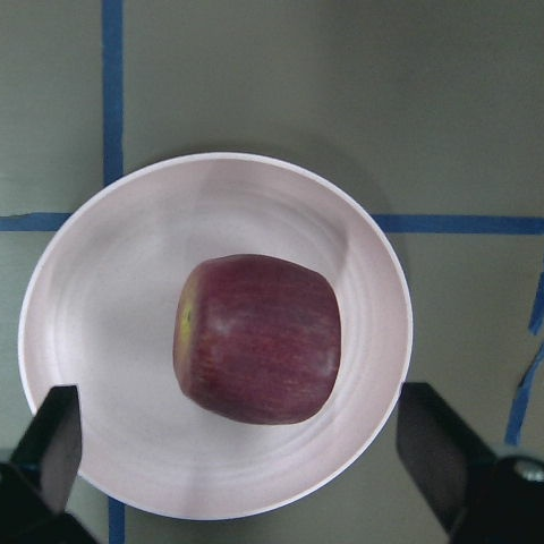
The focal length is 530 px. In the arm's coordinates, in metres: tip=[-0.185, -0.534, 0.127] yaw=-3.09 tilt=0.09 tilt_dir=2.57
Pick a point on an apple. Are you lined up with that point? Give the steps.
Apple: pixel (256, 339)
Going straight down, the gripper lands at: (222, 337)
Offset right in the image ≈ 0.013 m
Offset up in the image ≈ -0.001 m
Image right, in the arm's axes = (cos(yaw), sin(yaw)) = (cos(-3.09), sin(-3.09)) = (-0.999, -0.052)
Image up, in the arm's axes = (-sin(yaw), cos(yaw)) = (0.052, -0.999)
Move = offset right × image right + offset up × image up = 0.013 × (-0.999, -0.052) + (-0.001) × (0.052, -0.999) = (-0.013, 0.000) m
Goal = tip + move = (-0.185, -0.534) + (-0.013, 0.000) = (-0.198, -0.534) m
Distance to move = √((-0.013)² + 0.000²) = 0.013 m
Lined up (within 0.02 m)? 0.013 < 0.02, so yes
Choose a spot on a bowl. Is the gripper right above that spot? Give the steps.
Bowl: pixel (113, 269)
Going straight down, the gripper lands at: (222, 337)
Offset right in the image ≈ -0.050 m
Offset up in the image ≈ 0.011 m
Image right, in the arm's axes = (cos(yaw), sin(yaw)) = (cos(-3.09), sin(-3.09)) = (-0.999, -0.052)
Image up, in the arm's axes = (-sin(yaw), cos(yaw)) = (0.052, -0.999)
Move = offset right × image right + offset up × image up = -0.050 × (-0.999, -0.052) + 0.011 × (0.052, -0.999) = (0.051, -0.008) m
Goal = tip + move = (-0.185, -0.534) + (0.051, -0.008) = (-0.134, -0.542) m
Distance to move = √(0.051² + (-0.008)²) = 0.052 m
Lined up (within 0.02 m)? 0.052 ≥ 0.02, so no
